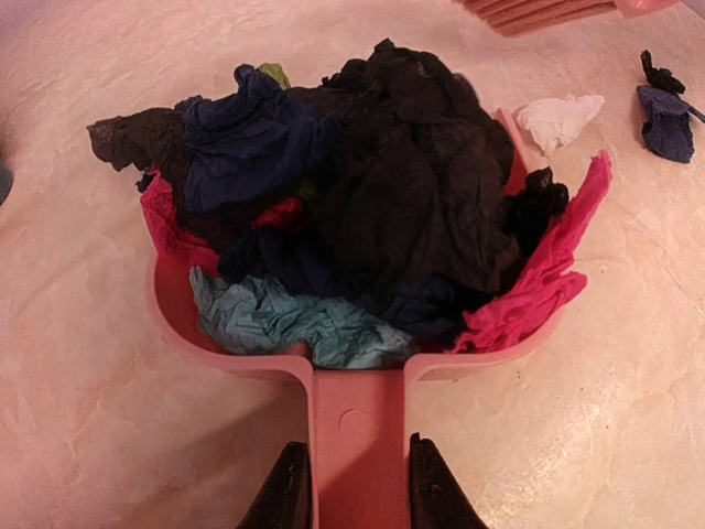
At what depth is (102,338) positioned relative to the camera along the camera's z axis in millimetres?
137

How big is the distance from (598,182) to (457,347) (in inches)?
2.23

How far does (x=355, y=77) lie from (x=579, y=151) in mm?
127

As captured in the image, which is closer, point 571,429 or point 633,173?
point 571,429

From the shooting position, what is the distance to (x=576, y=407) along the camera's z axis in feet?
0.401

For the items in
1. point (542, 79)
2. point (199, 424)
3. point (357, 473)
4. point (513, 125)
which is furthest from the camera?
point (542, 79)

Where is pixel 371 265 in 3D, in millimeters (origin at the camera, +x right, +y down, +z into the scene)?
(4, 0, 85)

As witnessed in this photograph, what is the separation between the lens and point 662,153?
6.60 inches

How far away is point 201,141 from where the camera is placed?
10.7 cm

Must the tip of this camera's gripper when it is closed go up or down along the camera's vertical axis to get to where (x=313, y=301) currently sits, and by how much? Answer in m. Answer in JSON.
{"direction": "up", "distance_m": 0.040}

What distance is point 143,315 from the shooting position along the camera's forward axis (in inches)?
5.53

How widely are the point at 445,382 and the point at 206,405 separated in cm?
8.5

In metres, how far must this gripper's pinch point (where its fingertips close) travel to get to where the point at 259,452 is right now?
0.044

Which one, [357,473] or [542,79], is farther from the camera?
[542,79]

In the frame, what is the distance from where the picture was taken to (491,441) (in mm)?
119

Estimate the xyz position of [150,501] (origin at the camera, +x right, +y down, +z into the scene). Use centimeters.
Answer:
(-7.5, 8.7, 11.1)

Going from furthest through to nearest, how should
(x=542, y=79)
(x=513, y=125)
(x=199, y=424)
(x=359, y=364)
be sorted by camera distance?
(x=542, y=79) > (x=513, y=125) > (x=199, y=424) > (x=359, y=364)

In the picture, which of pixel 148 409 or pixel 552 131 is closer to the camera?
pixel 148 409

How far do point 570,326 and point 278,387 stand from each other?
112mm

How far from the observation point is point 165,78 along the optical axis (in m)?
0.200

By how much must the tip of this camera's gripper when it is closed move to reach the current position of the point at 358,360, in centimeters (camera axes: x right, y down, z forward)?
(0.0, -2.5, 0.7)

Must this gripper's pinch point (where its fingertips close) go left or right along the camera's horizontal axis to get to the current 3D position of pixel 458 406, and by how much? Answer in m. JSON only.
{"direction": "right", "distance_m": 0.035}

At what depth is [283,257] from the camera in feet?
0.339

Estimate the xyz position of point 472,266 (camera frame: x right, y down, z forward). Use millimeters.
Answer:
(27, 0, 87)

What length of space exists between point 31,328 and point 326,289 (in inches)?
6.00

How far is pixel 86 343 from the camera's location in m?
0.136

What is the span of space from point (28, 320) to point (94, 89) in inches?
6.25
